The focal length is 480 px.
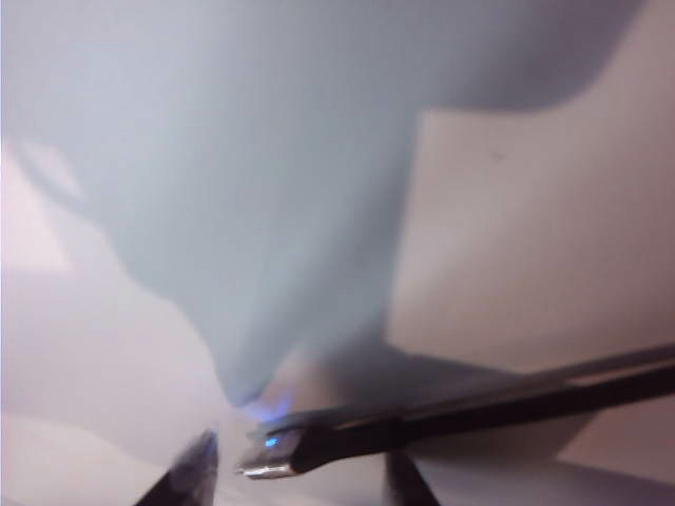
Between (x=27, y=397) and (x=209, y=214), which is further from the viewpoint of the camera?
(x=27, y=397)

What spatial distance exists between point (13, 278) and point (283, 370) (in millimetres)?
58

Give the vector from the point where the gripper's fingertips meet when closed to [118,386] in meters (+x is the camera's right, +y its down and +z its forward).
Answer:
(-0.049, -0.002, 0.029)

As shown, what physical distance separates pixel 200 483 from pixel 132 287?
0.038 meters

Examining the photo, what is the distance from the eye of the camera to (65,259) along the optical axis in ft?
0.290

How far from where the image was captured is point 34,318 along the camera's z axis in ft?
0.355

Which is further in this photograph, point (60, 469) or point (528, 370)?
point (60, 469)

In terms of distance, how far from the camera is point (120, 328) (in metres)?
0.102

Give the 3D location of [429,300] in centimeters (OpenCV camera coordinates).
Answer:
(1.3, 0.8, 7.4)

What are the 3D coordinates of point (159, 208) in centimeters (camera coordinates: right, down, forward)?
(-2.8, -0.7, 7.3)

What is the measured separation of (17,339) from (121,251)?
0.060 metres

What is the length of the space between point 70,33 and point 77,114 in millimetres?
12

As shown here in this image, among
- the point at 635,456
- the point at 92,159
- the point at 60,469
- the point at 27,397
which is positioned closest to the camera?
the point at 92,159

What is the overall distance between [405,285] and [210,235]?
3.1cm

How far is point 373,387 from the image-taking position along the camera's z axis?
9.6 cm

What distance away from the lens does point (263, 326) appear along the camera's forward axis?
9.0 centimetres

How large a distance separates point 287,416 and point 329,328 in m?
0.041

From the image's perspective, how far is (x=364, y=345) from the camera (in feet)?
0.284

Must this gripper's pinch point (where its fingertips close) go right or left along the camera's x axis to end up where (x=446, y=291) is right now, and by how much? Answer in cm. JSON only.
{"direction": "right", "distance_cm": 2.4}

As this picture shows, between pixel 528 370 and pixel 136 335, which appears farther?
pixel 136 335

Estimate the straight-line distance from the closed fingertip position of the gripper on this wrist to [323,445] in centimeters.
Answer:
1.3

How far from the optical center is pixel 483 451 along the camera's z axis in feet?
0.344

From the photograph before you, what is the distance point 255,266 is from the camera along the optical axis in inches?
3.06

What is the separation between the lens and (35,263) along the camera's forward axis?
92 millimetres

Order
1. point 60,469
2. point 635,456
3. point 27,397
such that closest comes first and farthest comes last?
point 635,456 < point 27,397 < point 60,469

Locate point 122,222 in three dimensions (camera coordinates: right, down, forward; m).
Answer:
(-0.035, -0.005, 0.077)

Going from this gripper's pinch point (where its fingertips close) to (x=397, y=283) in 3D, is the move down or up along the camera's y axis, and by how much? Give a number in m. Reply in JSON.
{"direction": "up", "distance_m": 0.032}
